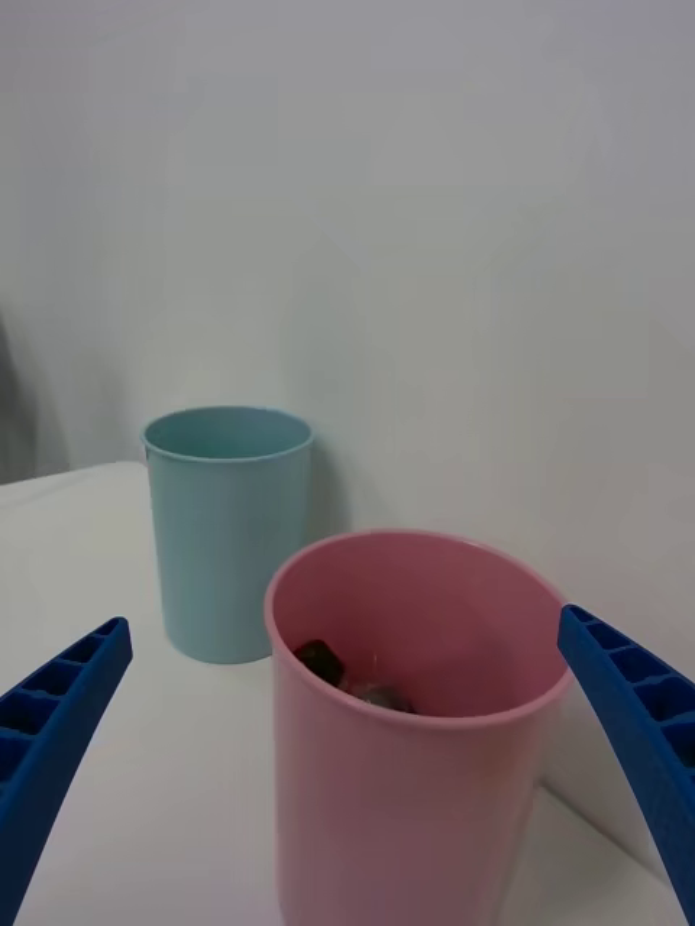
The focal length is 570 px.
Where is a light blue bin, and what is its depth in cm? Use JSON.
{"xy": [225, 502], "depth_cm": 49.5}
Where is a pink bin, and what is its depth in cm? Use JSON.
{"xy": [362, 815], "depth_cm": 26.3}
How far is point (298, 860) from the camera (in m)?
0.312
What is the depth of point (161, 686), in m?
0.530
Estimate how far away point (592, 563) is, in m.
0.392
